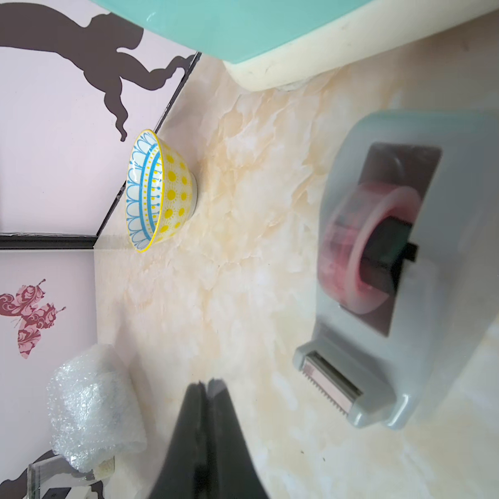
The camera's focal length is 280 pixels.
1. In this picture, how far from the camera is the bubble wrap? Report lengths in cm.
42.2
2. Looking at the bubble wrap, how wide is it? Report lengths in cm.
14.5
